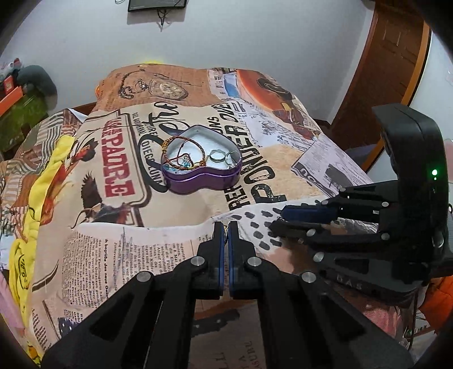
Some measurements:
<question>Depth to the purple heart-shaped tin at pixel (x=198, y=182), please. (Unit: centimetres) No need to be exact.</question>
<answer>21 cm</answer>
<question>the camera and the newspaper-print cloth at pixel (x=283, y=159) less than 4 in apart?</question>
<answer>no</answer>
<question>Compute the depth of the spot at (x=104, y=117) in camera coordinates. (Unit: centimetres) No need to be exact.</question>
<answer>32 cm</answer>
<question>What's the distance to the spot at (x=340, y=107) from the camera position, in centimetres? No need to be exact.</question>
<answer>169 cm</answer>
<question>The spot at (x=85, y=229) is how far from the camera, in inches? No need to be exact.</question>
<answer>5 in</answer>
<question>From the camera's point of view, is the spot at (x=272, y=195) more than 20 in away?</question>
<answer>no</answer>
